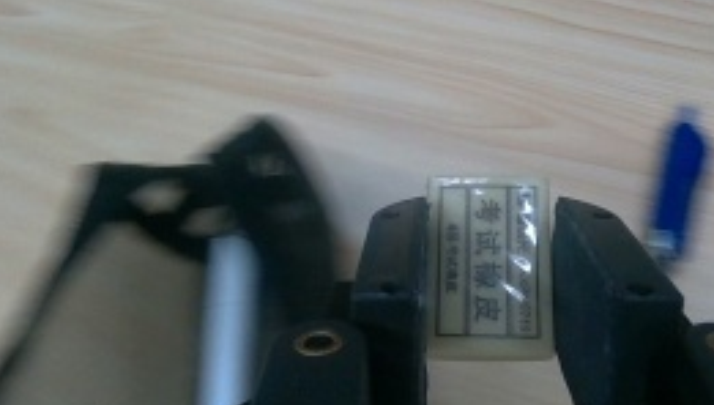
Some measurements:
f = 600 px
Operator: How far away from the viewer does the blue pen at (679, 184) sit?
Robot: 7.3 in
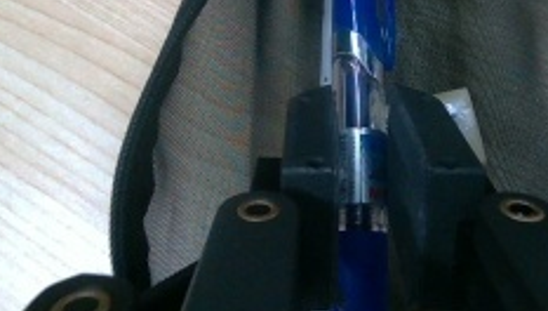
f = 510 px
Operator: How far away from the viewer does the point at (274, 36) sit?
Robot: 6.6 in
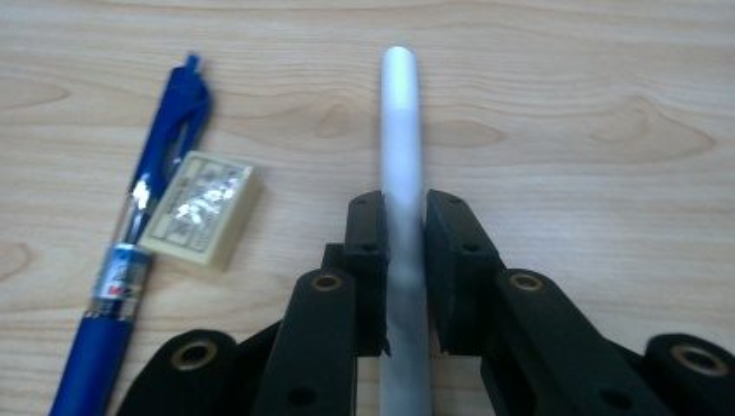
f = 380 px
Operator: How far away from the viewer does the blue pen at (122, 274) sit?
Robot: 4.1 in
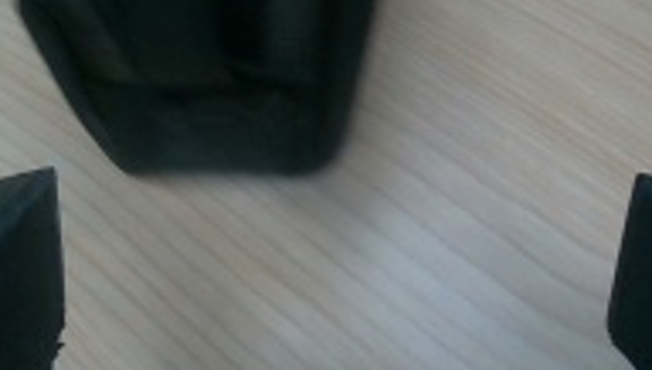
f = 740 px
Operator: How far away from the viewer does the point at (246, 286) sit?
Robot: 6.3 in
